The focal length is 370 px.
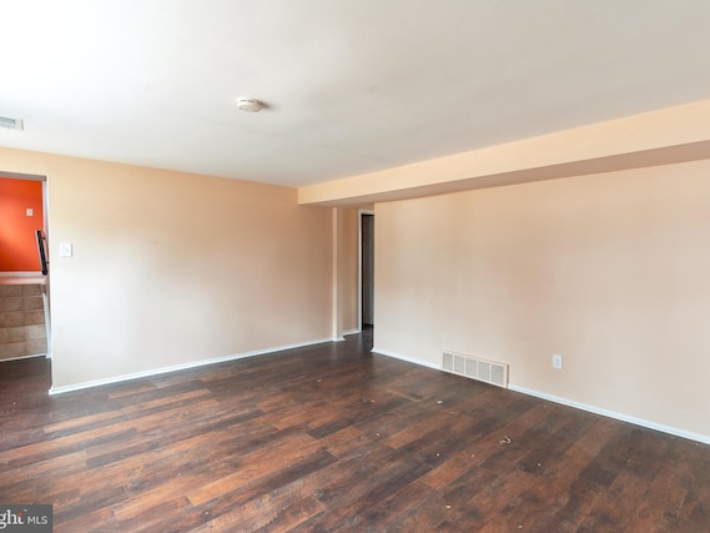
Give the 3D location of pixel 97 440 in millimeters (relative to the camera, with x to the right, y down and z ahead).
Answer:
(-1800, 1218, 2642)

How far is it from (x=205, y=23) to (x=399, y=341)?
3960 mm

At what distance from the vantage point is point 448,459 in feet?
7.72

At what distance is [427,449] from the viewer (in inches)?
97.4

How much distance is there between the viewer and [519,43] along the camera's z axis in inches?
58.5

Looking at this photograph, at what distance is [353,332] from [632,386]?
3.94 m

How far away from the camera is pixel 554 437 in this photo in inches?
103

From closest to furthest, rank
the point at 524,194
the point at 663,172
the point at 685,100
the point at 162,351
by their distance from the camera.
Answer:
the point at 685,100 < the point at 663,172 < the point at 524,194 < the point at 162,351

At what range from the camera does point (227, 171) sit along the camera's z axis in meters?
4.09

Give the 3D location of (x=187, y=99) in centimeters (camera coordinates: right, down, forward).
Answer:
(-95, -95, 212)

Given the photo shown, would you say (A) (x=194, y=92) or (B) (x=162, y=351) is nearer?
(A) (x=194, y=92)

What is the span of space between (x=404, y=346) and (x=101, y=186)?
12.2 ft

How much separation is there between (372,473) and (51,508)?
1.69 meters

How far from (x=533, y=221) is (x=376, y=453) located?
2439 millimetres

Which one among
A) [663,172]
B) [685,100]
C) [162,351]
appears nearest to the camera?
[685,100]

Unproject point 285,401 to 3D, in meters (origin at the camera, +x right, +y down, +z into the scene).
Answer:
(-0.62, 1.20, 3.31)

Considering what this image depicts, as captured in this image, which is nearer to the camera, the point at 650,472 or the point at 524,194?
the point at 650,472

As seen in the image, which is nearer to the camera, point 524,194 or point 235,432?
point 235,432

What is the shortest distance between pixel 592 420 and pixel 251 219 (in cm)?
408

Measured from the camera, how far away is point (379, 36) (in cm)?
146

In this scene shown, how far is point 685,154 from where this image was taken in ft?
7.53

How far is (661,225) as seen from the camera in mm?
2678

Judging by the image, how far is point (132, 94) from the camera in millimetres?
2065
